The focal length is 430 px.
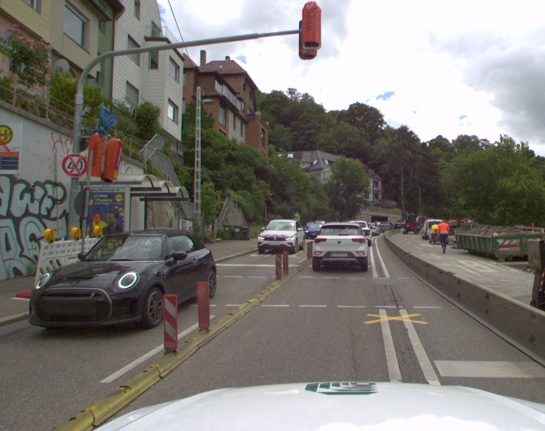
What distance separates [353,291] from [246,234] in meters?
21.6

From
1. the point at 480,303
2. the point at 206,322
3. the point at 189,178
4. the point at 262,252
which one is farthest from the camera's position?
the point at 189,178

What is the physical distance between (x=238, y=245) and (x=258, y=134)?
1546 inches

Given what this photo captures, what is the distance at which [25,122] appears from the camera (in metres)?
12.2

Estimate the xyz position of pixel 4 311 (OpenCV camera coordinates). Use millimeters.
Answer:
(-4372, 1584, 7989)

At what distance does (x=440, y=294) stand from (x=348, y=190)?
67578 mm

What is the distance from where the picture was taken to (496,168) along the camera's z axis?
37093 millimetres

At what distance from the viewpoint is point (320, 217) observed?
2341 inches

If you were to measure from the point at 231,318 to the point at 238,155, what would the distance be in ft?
130

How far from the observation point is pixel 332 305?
781cm

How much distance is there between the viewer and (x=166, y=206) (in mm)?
21881

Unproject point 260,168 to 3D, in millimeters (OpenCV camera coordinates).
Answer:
(-809, -5026, 47267)

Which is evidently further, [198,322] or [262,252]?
[262,252]

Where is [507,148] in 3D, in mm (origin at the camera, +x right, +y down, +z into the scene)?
(21190, -5964, 35969)

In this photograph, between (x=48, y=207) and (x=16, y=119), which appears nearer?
(x=16, y=119)

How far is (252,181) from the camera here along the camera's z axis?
43212mm

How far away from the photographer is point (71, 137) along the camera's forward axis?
14.2 metres

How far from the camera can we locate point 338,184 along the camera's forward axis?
75.1 meters

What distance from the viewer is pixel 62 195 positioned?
13.6 meters

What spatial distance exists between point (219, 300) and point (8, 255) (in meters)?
5.70

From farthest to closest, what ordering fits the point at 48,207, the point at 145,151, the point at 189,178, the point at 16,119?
the point at 189,178
the point at 145,151
the point at 48,207
the point at 16,119

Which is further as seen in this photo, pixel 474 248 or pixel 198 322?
pixel 474 248

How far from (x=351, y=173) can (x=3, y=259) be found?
6651cm
